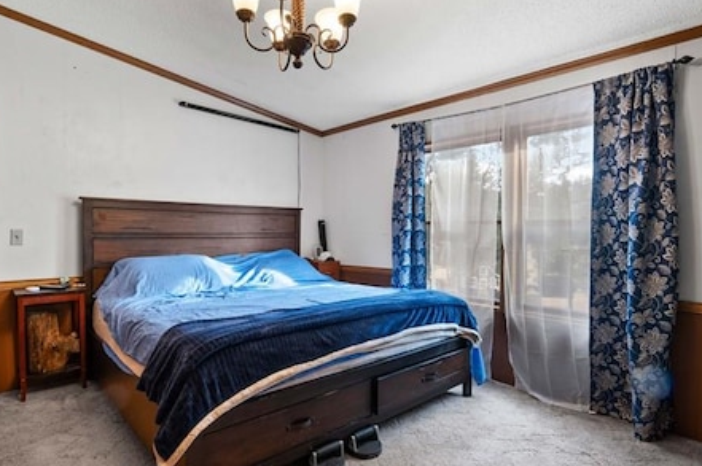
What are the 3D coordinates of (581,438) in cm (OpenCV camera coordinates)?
(136, 121, 258)

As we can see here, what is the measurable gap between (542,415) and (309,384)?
170cm

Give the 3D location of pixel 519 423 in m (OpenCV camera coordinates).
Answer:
(1.07, 1.21, 2.76)

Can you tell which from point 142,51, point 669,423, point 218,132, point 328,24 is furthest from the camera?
point 218,132

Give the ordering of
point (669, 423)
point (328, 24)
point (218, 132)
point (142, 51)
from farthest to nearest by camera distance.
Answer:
point (218, 132)
point (142, 51)
point (669, 423)
point (328, 24)

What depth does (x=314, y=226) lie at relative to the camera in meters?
5.02

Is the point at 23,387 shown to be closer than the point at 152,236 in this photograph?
Yes

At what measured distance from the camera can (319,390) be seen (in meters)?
2.18

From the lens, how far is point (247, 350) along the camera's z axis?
1.92 meters

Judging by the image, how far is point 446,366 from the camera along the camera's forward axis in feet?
9.65

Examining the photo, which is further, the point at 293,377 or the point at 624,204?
the point at 624,204

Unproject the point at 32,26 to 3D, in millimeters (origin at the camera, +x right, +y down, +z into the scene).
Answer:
(-2458, -1601, 3235)

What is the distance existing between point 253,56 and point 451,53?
1.52 meters

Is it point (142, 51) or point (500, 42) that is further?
point (142, 51)

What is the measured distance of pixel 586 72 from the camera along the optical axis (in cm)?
294

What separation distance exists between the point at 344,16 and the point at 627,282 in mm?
2245

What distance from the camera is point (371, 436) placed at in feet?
7.94

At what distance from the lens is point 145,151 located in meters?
3.78

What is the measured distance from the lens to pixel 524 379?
325 centimetres

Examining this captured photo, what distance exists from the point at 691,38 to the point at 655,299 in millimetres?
1555

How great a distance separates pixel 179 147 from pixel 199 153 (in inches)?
7.8

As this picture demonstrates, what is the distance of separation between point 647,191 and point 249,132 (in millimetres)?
3508

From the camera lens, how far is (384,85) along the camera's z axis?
3647 mm
